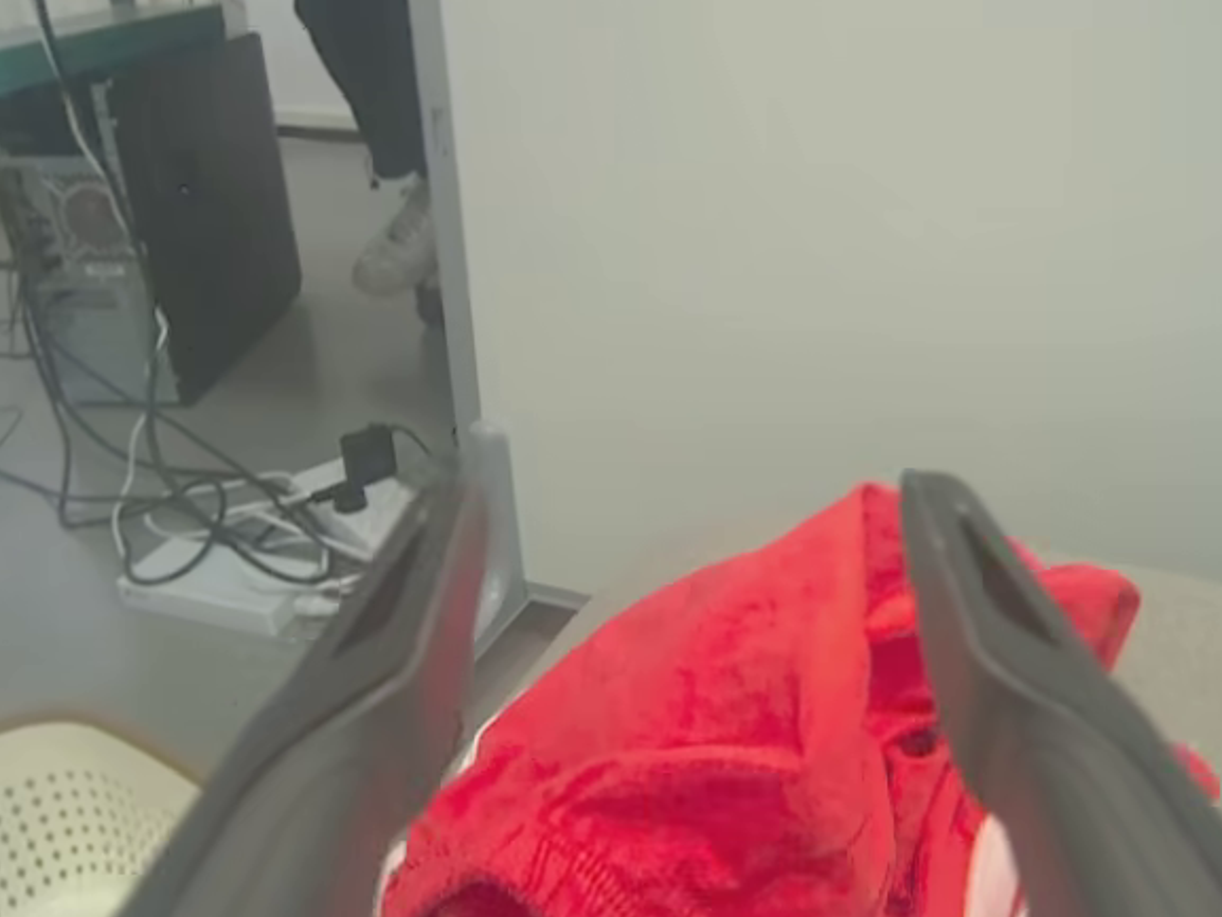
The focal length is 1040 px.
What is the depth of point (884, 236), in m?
0.714
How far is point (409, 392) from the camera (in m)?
1.579
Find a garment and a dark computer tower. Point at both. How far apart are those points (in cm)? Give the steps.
Garment: pixel (697, 888), depth ≈ 22.5 cm
Dark computer tower: pixel (189, 147), depth ≈ 148.9 cm
Difference across the image ≈ 90.1 cm
Depth difference = 148.9 − 22.5 = 126.4 cm
Distance = √(difference across the image² + depth difference²) = √(90.1² + 126.4²) = 155.2 cm
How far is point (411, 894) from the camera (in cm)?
23.5
